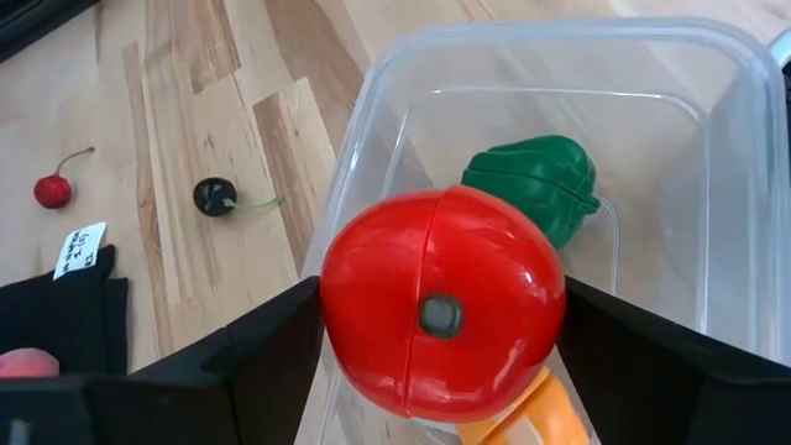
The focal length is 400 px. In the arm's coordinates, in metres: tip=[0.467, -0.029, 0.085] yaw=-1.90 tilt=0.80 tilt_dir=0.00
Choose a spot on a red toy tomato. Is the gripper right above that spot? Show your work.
Red toy tomato: pixel (440, 314)
Where the gripper would land: (442, 291)
Offset right in the image ~ 0.005 m
Offset up in the image ~ -0.011 m
Image right, in the arm's axes = (cos(yaw), sin(yaw)) = (cos(-1.90), sin(-1.90)) = (-0.323, -0.946)
Image up, in the arm's axes = (-sin(yaw), cos(yaw)) = (0.946, -0.323)
Move = offset right * image right + offset up * image up = 0.005 * (-0.323, -0.946) + (-0.011) * (0.946, -0.323) = (-0.012, -0.001) m
New position = tip + move = (0.467, -0.029) + (-0.012, -0.001) = (0.455, -0.030) m
Distance to move = sqrt((-0.012)**2 + (-0.001)**2) = 0.012 m
Lined up (within 0.02 m)? 0.012 < 0.02, so yes
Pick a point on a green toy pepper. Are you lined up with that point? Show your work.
Green toy pepper: pixel (532, 183)
Where the gripper would land: (442, 291)
Offset right in the image ~ 0.027 m
Offset up in the image ~ 0.050 m
Image right, in the arm's axes = (cos(yaw), sin(yaw)) = (cos(-1.90), sin(-1.90)) = (-0.323, -0.946)
Image up, in the arm's axes = (-sin(yaw), cos(yaw)) = (0.946, -0.323)
Move = offset right * image right + offset up * image up = 0.027 * (-0.323, -0.946) + 0.050 * (0.946, -0.323) = (0.039, -0.042) m
New position = tip + move = (0.467, -0.029) + (0.039, -0.042) = (0.506, -0.071) m
Distance to move = sqrt(0.039**2 + (-0.042)**2) = 0.057 m
Lined up (within 0.02 m)? 0.057 >= 0.02, so no
